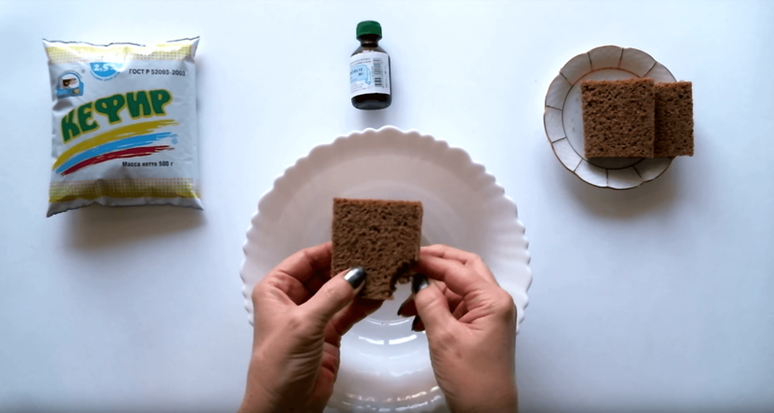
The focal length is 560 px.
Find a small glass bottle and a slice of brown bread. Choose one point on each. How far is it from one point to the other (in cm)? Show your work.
Small glass bottle: pixel (370, 70), depth ≈ 55.8 cm
Slice of brown bread: pixel (376, 241), depth ≈ 44.4 cm
Difference across the image ≈ 16.4 cm
Depth difference = 55.8 - 44.4 = 11.4 cm
Straight-line distance = √(difference across the image² + depth difference²) = √(16.4² + 11.4²) = 20.0 cm
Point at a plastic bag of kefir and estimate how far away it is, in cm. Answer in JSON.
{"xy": [123, 125], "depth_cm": 57.9}
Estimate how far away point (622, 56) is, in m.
0.570
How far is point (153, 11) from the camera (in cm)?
61.2
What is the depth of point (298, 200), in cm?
53.0
